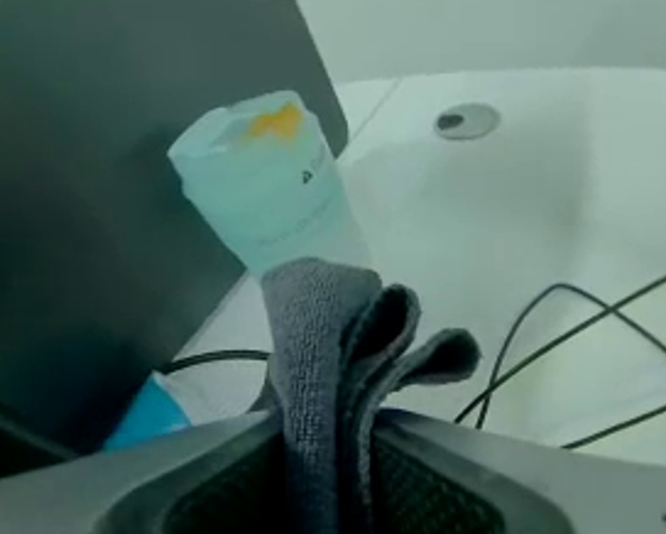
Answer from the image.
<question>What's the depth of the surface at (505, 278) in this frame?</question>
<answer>About 224 millimeters</answer>
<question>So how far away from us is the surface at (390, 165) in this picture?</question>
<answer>About 342 millimeters</answer>
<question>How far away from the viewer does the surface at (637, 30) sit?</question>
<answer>About 639 millimeters</answer>
